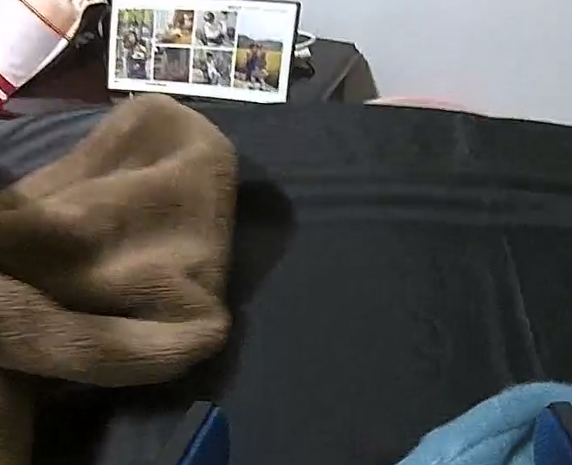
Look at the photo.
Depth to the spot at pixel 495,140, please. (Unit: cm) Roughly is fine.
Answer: 33 cm
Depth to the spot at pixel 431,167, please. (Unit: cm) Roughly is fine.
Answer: 31 cm
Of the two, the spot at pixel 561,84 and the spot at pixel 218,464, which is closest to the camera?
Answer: the spot at pixel 218,464
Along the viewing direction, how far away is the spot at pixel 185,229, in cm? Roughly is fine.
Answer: 23 cm
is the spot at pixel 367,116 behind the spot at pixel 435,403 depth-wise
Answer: yes
